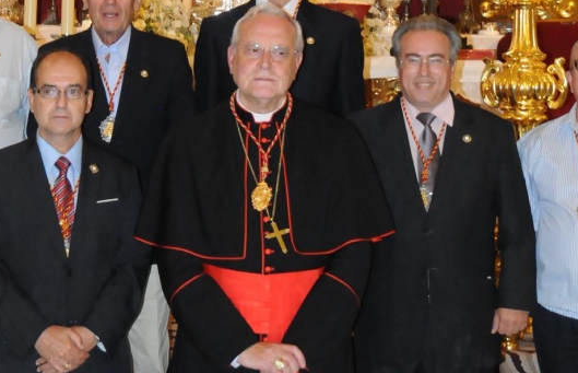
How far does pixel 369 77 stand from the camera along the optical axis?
6.38 metres

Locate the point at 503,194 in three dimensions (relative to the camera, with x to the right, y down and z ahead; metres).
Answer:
(0.70, 0.03, 4.19)

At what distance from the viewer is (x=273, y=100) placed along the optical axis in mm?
3849

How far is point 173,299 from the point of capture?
12.5 ft

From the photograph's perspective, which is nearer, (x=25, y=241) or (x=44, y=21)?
(x=25, y=241)

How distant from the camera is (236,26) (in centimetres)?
385

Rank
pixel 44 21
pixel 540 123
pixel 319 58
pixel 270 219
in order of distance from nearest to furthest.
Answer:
pixel 270 219 → pixel 319 58 → pixel 540 123 → pixel 44 21

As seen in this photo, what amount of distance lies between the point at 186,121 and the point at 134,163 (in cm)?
65

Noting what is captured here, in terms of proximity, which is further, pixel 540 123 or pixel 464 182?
pixel 540 123

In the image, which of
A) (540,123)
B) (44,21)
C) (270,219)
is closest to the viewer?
(270,219)

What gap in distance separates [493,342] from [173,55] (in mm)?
1556

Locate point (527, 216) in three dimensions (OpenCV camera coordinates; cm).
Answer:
(78, 10, 422)

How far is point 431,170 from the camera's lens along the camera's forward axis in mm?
4177

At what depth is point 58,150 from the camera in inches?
156

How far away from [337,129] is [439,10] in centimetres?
596

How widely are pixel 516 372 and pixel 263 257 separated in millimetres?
2131

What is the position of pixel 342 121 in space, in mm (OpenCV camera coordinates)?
(166, -200, 3985)

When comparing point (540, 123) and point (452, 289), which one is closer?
point (452, 289)

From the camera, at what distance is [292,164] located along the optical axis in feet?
12.8

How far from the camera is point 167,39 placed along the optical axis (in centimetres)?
469

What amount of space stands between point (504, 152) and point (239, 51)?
976 mm

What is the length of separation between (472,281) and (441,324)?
173mm

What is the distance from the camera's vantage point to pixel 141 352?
15.4 feet
